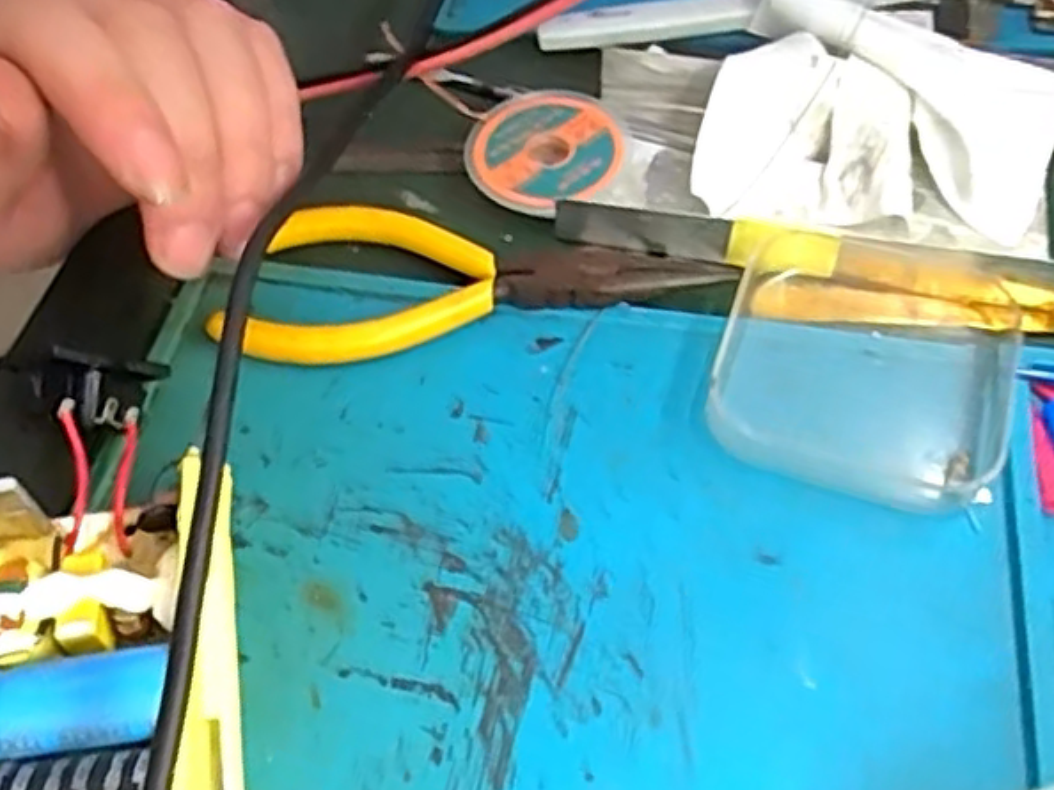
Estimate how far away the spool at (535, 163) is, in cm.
28.5
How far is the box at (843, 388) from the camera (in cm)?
23.5
